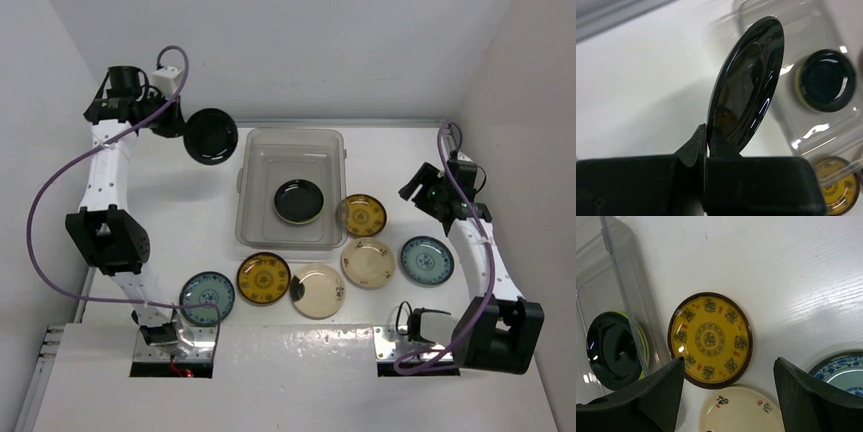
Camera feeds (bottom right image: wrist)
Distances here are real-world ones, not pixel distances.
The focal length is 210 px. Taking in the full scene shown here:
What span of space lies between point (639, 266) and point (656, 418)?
14.29 inches

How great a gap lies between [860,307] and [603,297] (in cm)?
46.6

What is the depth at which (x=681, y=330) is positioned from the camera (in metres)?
0.357

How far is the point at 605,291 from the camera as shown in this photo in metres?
0.446

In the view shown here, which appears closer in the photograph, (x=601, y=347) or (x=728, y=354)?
(x=728, y=354)

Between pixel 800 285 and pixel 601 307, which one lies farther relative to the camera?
pixel 601 307

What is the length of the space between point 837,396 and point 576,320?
1.856 feet

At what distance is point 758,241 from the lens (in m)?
0.297

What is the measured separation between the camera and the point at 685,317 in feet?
1.150

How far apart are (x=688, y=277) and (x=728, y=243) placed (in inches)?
3.38

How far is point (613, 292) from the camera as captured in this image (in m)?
0.435

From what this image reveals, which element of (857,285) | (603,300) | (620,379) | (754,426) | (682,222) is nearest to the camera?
(857,285)

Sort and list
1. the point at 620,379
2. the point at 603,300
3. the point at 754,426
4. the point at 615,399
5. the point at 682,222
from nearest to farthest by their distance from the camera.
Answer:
the point at 615,399 → the point at 754,426 → the point at 682,222 → the point at 620,379 → the point at 603,300

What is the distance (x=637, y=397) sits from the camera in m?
0.078

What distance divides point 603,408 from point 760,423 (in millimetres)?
288

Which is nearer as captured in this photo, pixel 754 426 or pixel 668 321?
pixel 754 426

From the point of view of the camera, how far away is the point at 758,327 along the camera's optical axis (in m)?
0.301

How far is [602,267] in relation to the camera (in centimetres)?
44.6

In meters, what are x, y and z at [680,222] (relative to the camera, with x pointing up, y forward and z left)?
(0.170, 0.357, 0.066)

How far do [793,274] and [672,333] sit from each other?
0.213 m

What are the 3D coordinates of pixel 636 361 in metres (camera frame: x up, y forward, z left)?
(-0.066, 0.378, 0.148)

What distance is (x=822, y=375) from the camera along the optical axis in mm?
259

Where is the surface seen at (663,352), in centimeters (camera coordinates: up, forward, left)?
(-5.2, 38.3, 10.2)
